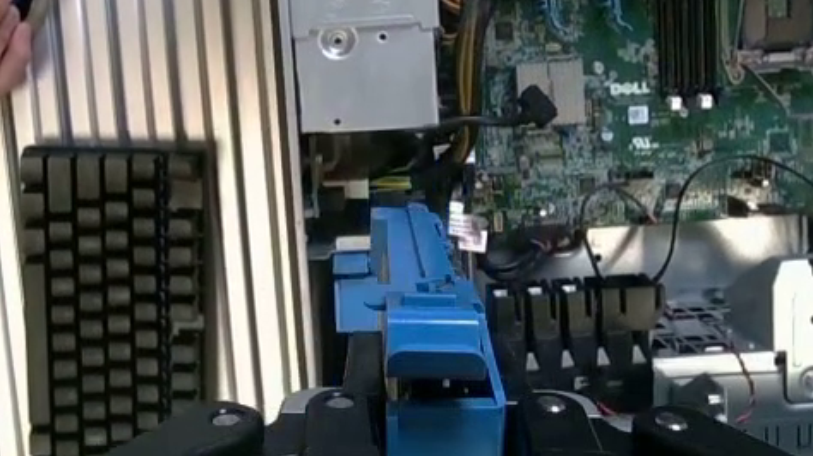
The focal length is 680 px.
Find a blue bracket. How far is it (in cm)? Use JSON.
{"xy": [424, 354], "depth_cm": 11.7}
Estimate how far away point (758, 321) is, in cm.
39.9
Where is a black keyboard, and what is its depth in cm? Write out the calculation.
Pixel: (112, 218)
Endpoints: (26, 318), (203, 318)
Size in pixels = 203 - 26 = 177 px
Real size ≈ 12.0 cm
Distance from the camera = focal length × real size / size in pixels = 680 × 12.0 / 177 = 46.1 cm
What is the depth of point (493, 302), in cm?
39.5
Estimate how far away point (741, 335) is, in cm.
41.3
